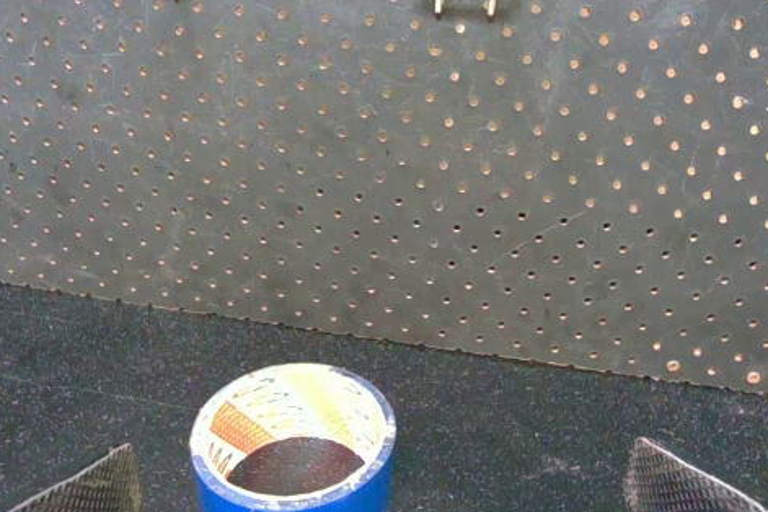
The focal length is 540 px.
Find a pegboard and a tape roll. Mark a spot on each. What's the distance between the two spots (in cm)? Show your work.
Pegboard: pixel (576, 181), depth ≈ 30.6 cm
Tape roll: pixel (294, 432), depth ≈ 29.0 cm
Gap in the image plane ≈ 21.2 cm
Depth gap = 30.6 - 29.0 = 1.6 cm
Distance = √(gap in the image plane² + depth gap²) = √(21.2² + 1.6²) = 21.3 cm
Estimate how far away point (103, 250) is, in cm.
39.9
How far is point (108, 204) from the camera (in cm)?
37.9
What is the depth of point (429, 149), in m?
0.312
